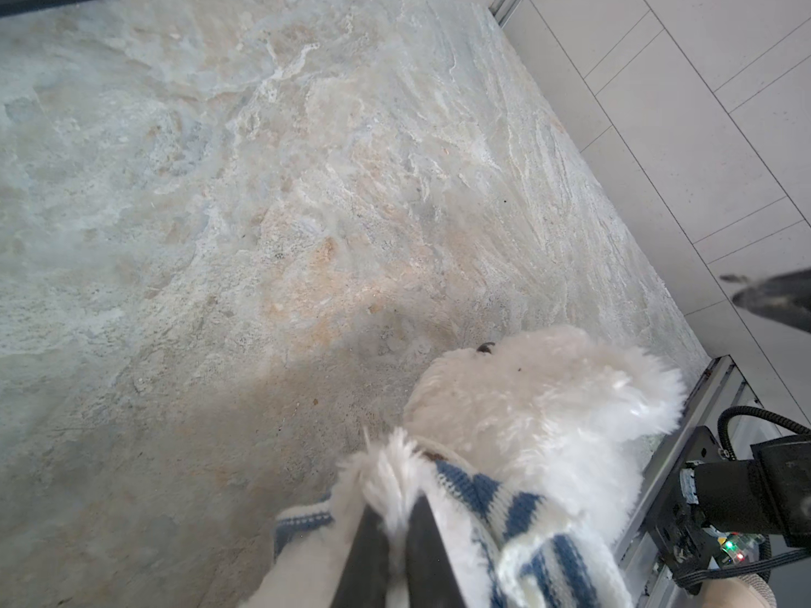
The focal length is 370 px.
Relative to my fingertips, how far to the side is the white fluffy teddy bear near x=525, y=412? A rough figure will do.
Approximately 54 mm right.
With 30 mm more along my pointing direction, would I still be short of the white fluffy teddy bear near x=525, y=412?
Yes.
